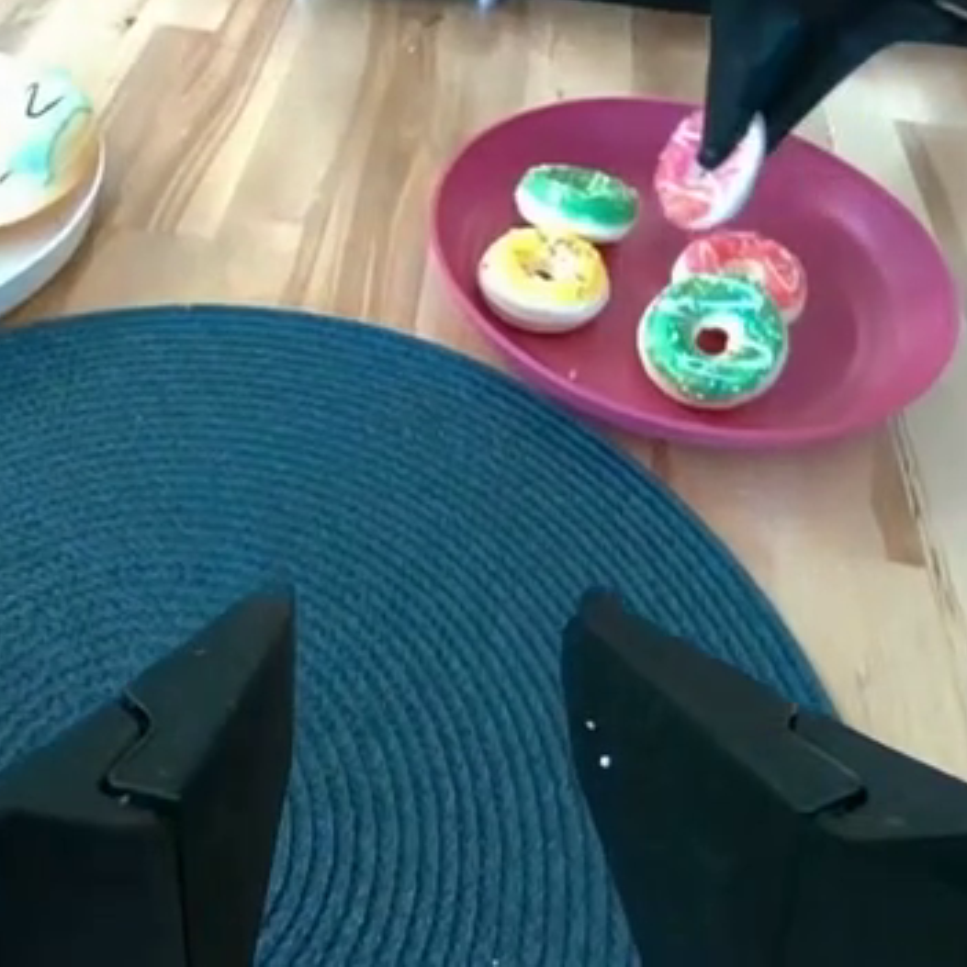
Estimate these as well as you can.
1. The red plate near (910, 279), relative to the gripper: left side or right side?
The answer is right.
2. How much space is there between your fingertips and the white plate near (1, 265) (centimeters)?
I estimate 29.2 centimetres.
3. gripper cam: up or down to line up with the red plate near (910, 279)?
Go up.
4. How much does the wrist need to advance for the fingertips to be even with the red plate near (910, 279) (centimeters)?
It's 25.8 centimetres.
